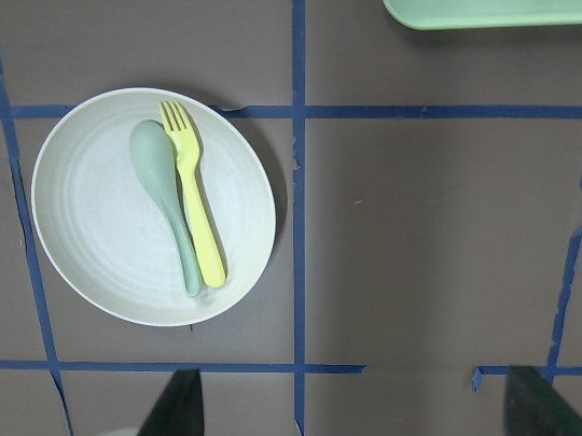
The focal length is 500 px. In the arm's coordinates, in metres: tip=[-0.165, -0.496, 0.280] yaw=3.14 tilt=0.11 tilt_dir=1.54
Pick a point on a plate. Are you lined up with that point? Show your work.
Plate: at (105, 234)
Spot straight below the gripper: (337, 197)
Error right in the image ≈ -0.203 m
Error up in the image ≈ -0.028 m
Image right, in the arm's axes = (cos(yaw), sin(yaw)) = (cos(3.14), sin(3.14)) = (-1.000, 0.002)
Image up, in the arm's axes = (-sin(yaw), cos(yaw)) = (-0.002, -1.000)
Move = error right * image right + error up * image up = -0.203 * (-1.000, 0.002) + (-0.028) * (-0.002, -1.000) = (0.203, 0.028) m
New position = tip + move = (-0.165, -0.496) + (0.203, 0.028) = (0.038, -0.468) m
Length of the move = sqrt(0.203^2 + 0.028^2) = 0.205 m
Lined up (within 0.02 m)? 0.205 >= 0.02, so no
